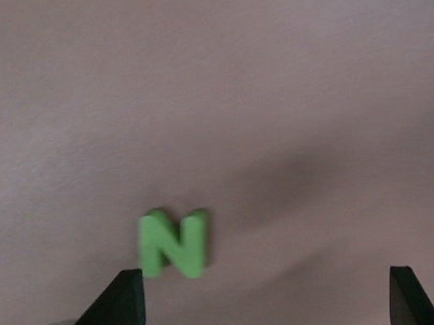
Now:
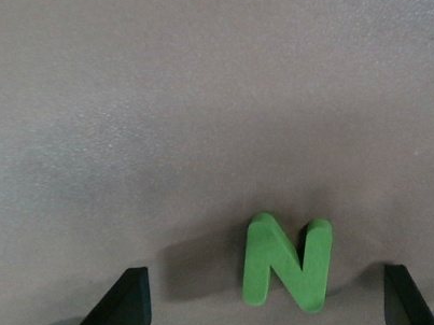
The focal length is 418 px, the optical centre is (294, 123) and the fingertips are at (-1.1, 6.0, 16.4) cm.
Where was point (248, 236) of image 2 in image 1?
[139, 228]
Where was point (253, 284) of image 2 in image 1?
[147, 262]
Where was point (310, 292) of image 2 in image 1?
[192, 263]
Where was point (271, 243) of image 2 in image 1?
[157, 231]
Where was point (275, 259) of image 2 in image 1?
[161, 243]
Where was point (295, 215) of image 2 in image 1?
[177, 209]
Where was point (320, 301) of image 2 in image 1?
[199, 270]
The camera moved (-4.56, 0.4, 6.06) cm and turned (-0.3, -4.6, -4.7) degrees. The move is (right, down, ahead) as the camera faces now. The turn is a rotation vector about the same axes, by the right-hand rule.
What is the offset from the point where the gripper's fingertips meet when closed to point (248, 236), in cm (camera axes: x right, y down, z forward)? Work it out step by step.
Match in image 1: (139, 228)
Lens distortion: small
With the camera's turn undone = (139, 228) rotated by (0.3, 4.6, 4.7) degrees = (169, 212)
Disparity in x = 169 - 248 = -79 px
Pixels from centre = 169 - 294 = -125 px
Depth = (focal length × move right - pixels from centre × move ahead) / disparity = (418 × (-4.56) - (-125) × 6.06) / (-79) = (-1906.08 - (-757.5)) / (-79) = -1148.58 / (-79) = 14.5 cm
Right of the camera = (x - centre x) × depth / focal length = (248 - 294) × 14.5 / 418 = -1.6 cm
Down from the camera = (y - centre y) × depth / focal length = (236 - 123) × 14.5 / 418 = 3.9 cm
From the fingertips = (right, down, depth) - fingertips = (-1.6, 3.9, 14.5) - (-1.1, 6.0, 16.4) = (-0.5, -2.1, -1.9) cm
Between the fingers? no
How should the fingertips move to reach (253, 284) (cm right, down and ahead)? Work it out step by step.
Match in image 1: (147, 262)
Lens distortion: small
With the camera's turn undone = (147, 262) rotated by (0.3, 4.6, 4.7) degrees = (174, 245)
Disparity in x = 174 - 253 = -79 px
Pixels from centre = 174 - 294 = -120 px
Depth = (focal length × move right - pixels from centre × move ahead) / disparity = (418 × (-4.56) - (-120) × 6.06) / (-79) = (-1906.08 - (-727.2)) / (-79) = -1178.88 / (-79) = 14.9 cm
Right of the camera = (x - centre x) × depth / focal length = (253 - 294) × 14.9 / 418 = -1.5 cm
Down from the camera = (y - centre y) × depth / focal length = (284 - 123) × 14.9 / 418 = 5.7 cm
From the fingertips = (right, down, depth) - fingertips = (-1.5, 5.7, 14.9) - (-1.1, 6.0, 16.4) = (-0.4, -0.3, -1.5) cm
Between the fingers? yes
